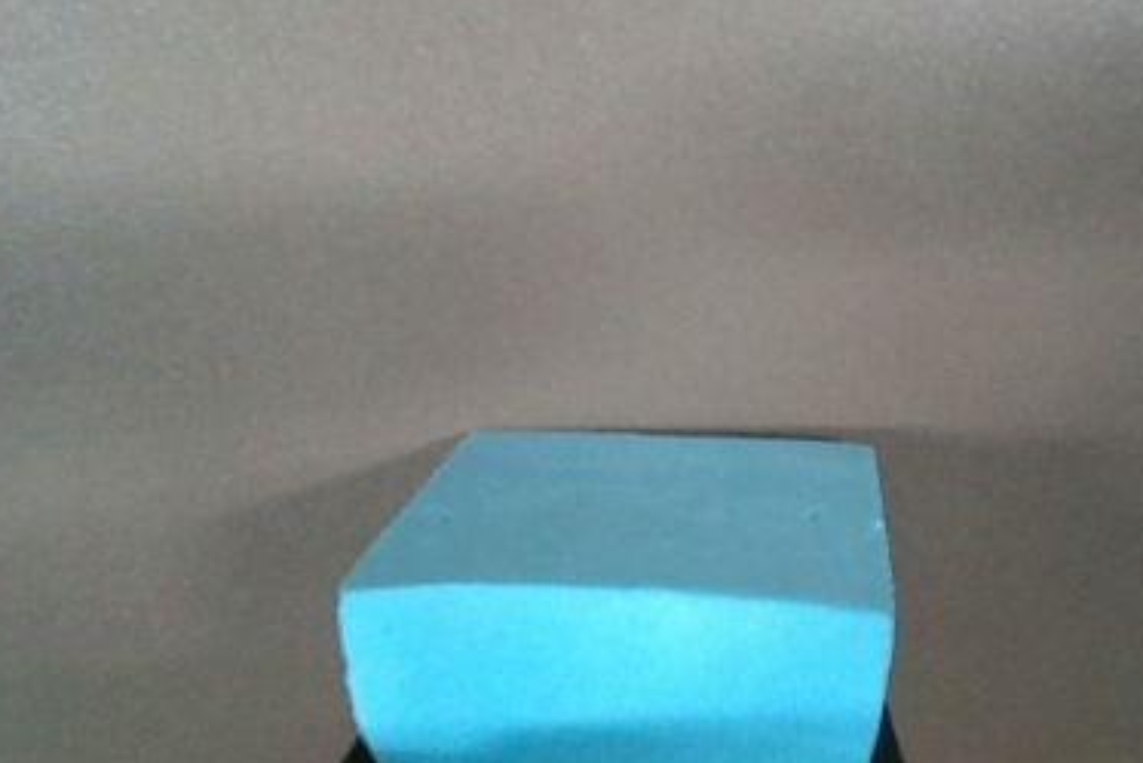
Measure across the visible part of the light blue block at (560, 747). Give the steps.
Real span: about 5.5 cm
Opposite edges: (372, 747), (871, 747)
Span in pixels = 871 - 372 = 499 px
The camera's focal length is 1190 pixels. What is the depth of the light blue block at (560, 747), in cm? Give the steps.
Depth = focal length * real span / span in pixels = 1190 * 5.5 / 499 = 13.1 cm
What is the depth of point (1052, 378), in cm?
18.6
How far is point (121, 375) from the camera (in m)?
0.173
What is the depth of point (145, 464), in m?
0.177
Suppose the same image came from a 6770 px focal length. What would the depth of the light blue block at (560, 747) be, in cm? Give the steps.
Depth = focal length * real span / span in pixels = 6770 * 5.5 / 499 = 74.6 cm
